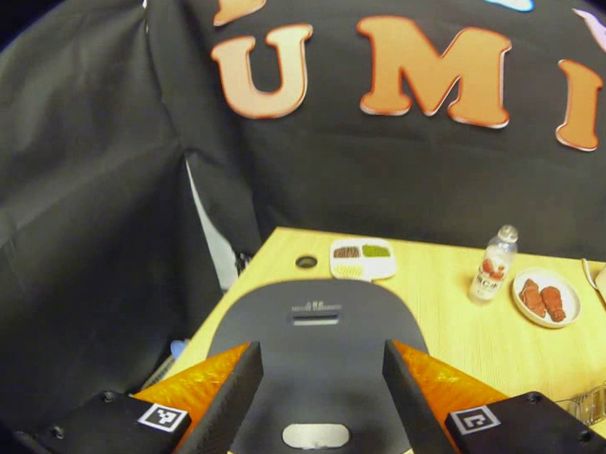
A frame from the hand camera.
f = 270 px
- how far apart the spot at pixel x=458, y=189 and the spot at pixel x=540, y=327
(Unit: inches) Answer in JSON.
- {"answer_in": 17.1}
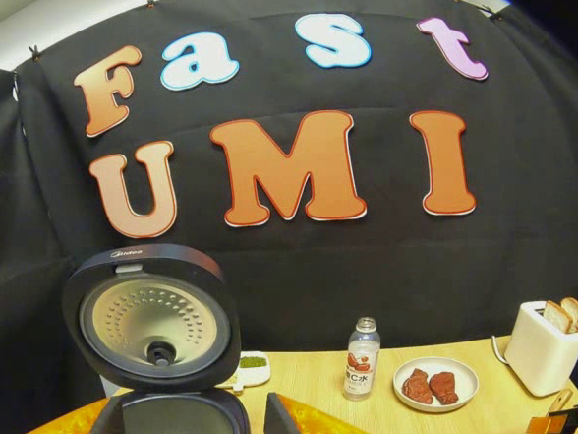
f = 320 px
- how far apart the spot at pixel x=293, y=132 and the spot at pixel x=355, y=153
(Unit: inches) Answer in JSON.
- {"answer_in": 6.3}
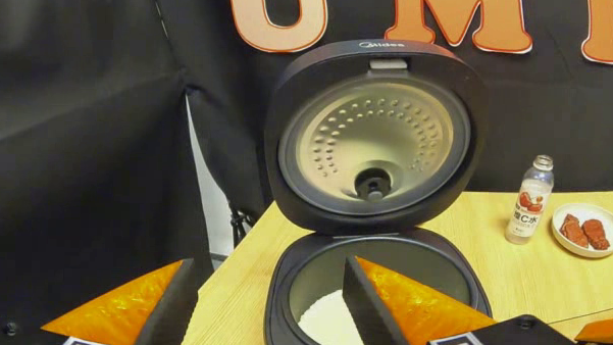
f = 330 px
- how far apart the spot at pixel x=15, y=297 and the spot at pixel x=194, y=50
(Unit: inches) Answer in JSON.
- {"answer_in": 38.4}
